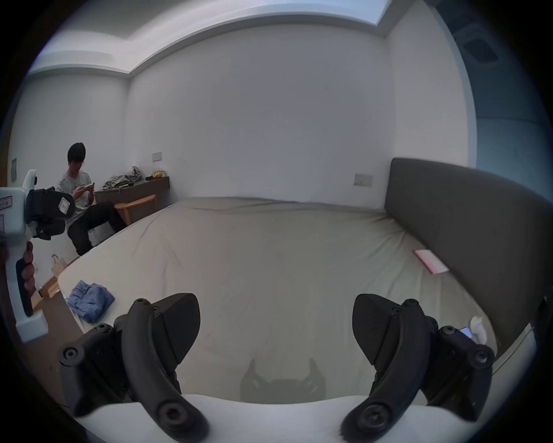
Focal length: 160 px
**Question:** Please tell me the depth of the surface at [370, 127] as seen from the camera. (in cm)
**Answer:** Around 109.4 cm.

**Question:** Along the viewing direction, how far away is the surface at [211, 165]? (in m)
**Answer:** Around 1.432 m.

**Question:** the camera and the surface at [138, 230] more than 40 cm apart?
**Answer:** Yep.

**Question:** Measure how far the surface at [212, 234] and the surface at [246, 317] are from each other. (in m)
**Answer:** Around 0.548 m.

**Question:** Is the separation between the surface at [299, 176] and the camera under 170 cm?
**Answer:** Yep.

